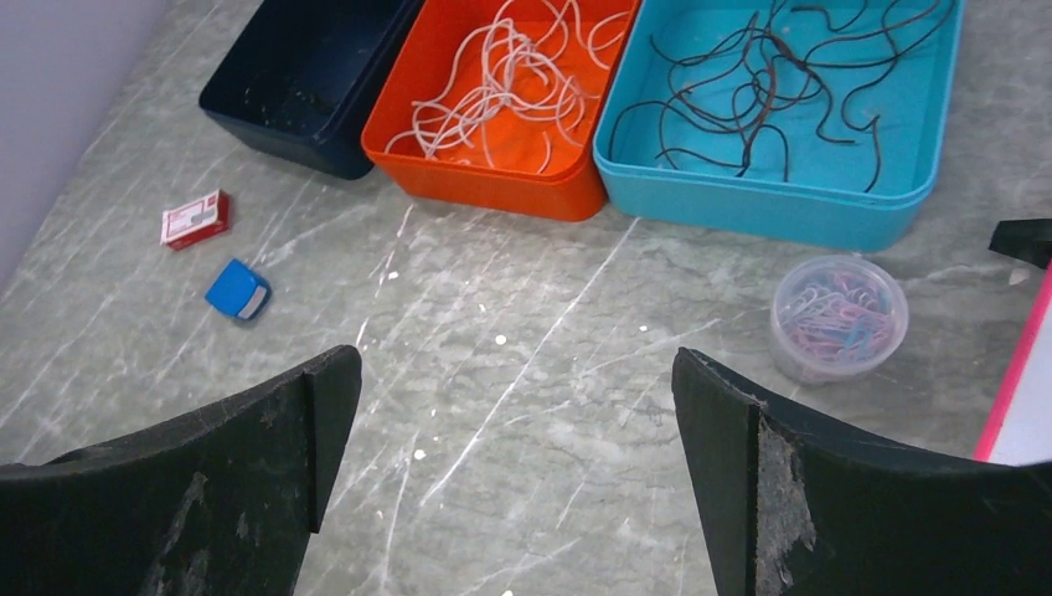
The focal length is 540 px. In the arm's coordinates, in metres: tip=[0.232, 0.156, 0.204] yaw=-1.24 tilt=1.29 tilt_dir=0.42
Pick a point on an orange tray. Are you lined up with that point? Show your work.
Orange tray: at (560, 193)
Spot straight below the gripper: (633, 451)
Gap right in the picture: about -0.029 m
Gap up in the picture: about 0.161 m
Picture right, in the arm's axes = (cos(yaw), sin(yaw)) = (cos(-1.24), sin(-1.24)) = (0.325, -0.946)
Picture up, in the arm's axes = (-sin(yaw), cos(yaw)) = (0.946, 0.325)
Move = gap right * picture right + gap up * picture up = -0.029 * (0.325, -0.946) + 0.161 * (0.946, 0.325) = (0.143, 0.080) m
New position = tip + move = (0.232, 0.156) + (0.143, 0.080) = (0.375, 0.236) m
Distance to move = sqrt(0.143^2 + 0.080^2) = 0.164 m
Lined up (within 0.02 m)? 0.164 >= 0.02, so no
